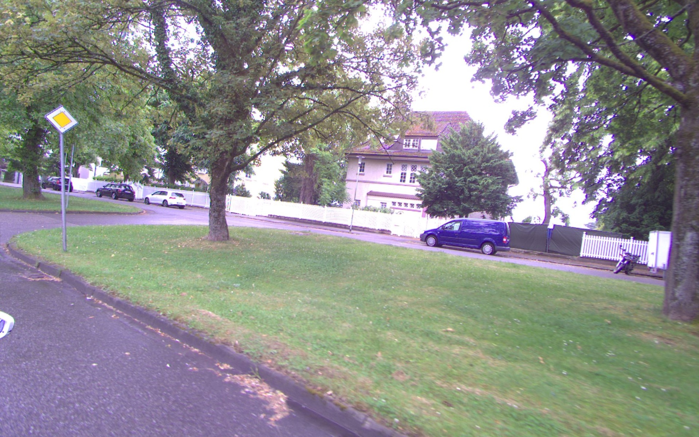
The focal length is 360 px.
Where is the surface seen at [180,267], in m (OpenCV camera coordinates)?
(-3.62, 0.79, 7.60)

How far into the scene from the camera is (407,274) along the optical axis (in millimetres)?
8975

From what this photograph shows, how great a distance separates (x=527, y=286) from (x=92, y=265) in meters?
9.06

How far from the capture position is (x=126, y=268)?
6.85 meters

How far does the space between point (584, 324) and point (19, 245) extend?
1116 cm

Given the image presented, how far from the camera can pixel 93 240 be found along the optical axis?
9520mm

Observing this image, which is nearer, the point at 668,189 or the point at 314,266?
the point at 314,266

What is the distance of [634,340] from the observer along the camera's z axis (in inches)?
193

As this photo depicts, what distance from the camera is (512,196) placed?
26.2 metres

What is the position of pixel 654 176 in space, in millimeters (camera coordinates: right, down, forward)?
(16164, -2686, 19163)

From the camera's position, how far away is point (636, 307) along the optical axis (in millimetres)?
6443

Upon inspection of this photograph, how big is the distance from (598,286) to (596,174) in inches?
683

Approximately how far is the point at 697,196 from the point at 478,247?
13497 millimetres

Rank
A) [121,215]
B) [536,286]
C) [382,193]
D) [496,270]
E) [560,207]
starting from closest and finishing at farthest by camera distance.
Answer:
[536,286], [496,270], [121,215], [382,193], [560,207]

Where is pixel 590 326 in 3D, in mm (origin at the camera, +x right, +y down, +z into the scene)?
(3663, 1451, 5493)

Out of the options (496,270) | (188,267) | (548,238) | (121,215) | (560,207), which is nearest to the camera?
(188,267)

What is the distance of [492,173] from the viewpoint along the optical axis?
25377mm

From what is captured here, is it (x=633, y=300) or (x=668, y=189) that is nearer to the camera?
(x=633, y=300)

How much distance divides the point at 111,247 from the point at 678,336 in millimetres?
11348

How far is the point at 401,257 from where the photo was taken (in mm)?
11853

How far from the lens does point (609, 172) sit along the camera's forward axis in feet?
70.0

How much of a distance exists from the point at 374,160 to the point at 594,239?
2000cm

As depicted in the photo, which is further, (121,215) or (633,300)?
(121,215)
